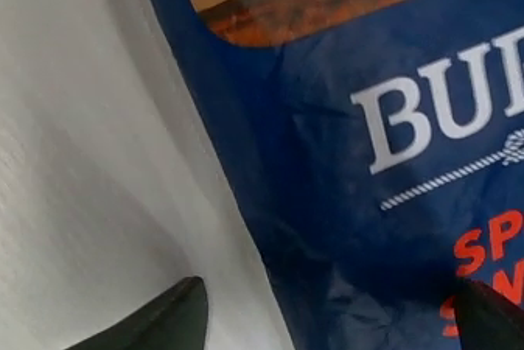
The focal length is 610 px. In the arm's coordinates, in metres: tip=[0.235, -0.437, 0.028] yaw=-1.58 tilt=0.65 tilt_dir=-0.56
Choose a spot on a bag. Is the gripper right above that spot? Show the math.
Bag: at (419, 25)
Spot straight below the gripper: (335, 292)
Offset right in the picture ≈ 0.012 m
Offset up in the picture ≈ 0.063 m
Picture right, in the arm's axes = (cos(yaw), sin(yaw)) = (cos(-1.58), sin(-1.58)) = (-0.009, -1.000)
Picture up, in the arm's axes = (-sin(yaw), cos(yaw)) = (1.000, -0.009)
Move = offset right × picture right + offset up × picture up = 0.012 × (-0.009, -1.000) + 0.063 × (1.000, -0.009) = (0.063, -0.013) m
New position = tip + move = (0.235, -0.437) + (0.063, -0.013) = (0.298, -0.450) m
Distance to move = √(0.063² + (-0.013)²) = 0.064 m
Lined up (within 0.02 m)? 0.064 ≥ 0.02, so no
